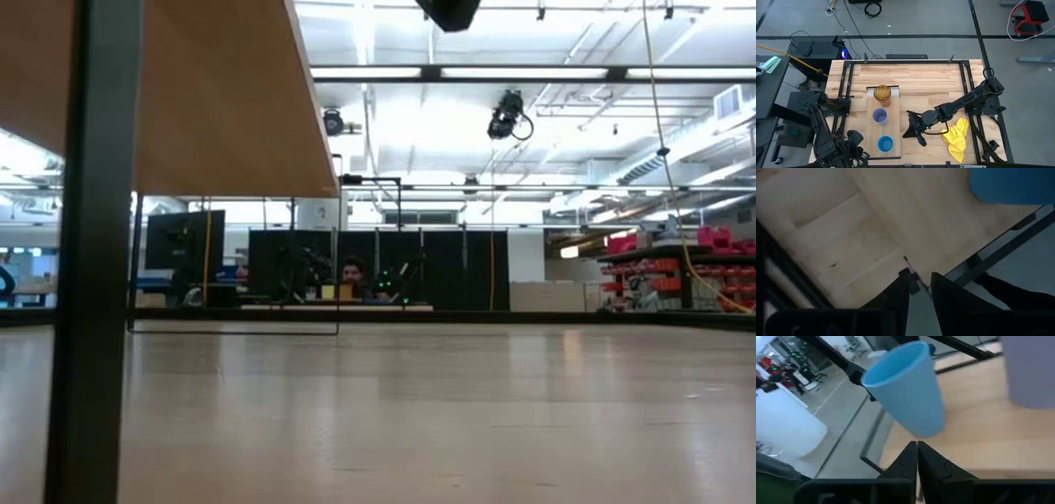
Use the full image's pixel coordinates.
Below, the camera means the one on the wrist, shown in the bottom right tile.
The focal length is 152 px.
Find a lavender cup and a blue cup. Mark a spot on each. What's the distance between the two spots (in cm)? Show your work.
Lavender cup: at (1030, 370), depth: about 13.0 cm
Blue cup: at (906, 387), depth: about 14.8 cm
Offset in the image plane: about 10.7 cm
Depth offset = 14.8 - 13.0 = 1.8 cm
Total distance = sqrt(offset in the image plane^2 + depth offset^2) = sqrt(10.7^2 + 1.8^2) = 10.9 cm
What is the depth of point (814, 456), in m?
2.189
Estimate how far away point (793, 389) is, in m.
4.659
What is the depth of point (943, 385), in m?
0.269
